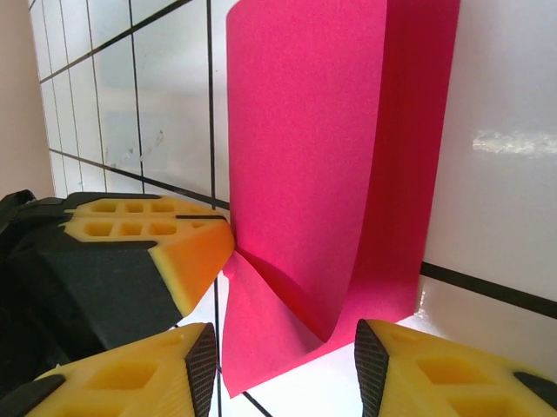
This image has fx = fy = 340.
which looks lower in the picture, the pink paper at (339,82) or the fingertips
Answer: The fingertips.
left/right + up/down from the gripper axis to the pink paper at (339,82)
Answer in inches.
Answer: Right: 0.5in; up: 2.5in.
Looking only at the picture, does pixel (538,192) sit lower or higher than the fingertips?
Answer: Higher.
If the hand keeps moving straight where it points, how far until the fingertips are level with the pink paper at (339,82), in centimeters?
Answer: 2.3cm.
